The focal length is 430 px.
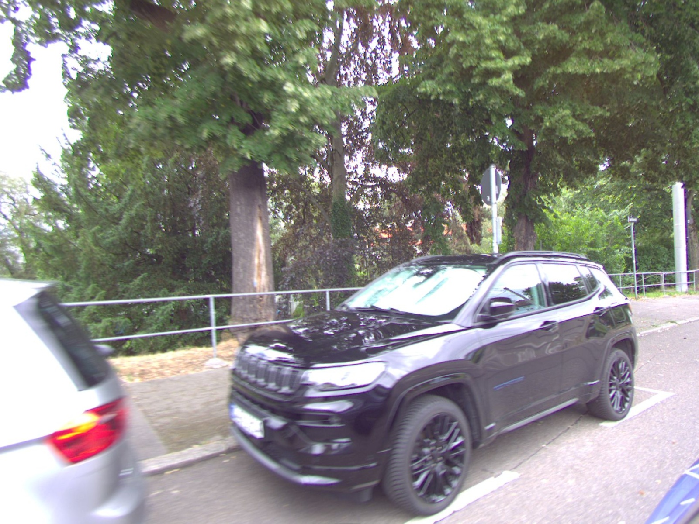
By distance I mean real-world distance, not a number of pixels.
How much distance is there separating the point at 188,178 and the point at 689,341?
1578cm

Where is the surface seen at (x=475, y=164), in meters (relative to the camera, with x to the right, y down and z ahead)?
(3.80, -2.81, 12.99)

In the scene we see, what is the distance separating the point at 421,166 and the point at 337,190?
2822 mm

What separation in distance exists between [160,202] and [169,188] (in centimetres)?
60

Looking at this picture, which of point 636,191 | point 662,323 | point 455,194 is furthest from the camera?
point 636,191

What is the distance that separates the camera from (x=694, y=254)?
852 inches

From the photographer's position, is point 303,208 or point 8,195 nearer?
point 303,208

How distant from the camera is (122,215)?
13488mm

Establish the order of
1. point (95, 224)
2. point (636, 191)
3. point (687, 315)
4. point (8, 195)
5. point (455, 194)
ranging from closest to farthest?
point (687, 315), point (455, 194), point (95, 224), point (636, 191), point (8, 195)

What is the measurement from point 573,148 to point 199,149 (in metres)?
8.84

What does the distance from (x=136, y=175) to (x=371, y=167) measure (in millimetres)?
8844

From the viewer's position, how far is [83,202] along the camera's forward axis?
14616mm

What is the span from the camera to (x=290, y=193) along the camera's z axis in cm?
1790

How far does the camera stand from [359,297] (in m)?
4.27

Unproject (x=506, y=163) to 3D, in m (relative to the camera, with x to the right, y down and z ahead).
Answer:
(4.59, -2.76, 12.61)

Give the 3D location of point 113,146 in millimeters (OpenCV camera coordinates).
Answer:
(-4727, -2217, 8677)

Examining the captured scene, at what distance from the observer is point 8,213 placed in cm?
3164

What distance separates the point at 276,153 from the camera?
611 cm

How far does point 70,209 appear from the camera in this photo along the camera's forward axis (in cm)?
1656

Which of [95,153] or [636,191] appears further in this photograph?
[636,191]

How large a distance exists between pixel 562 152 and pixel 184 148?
8.62 meters

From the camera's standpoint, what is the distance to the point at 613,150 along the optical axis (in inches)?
465

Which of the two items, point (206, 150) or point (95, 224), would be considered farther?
point (95, 224)
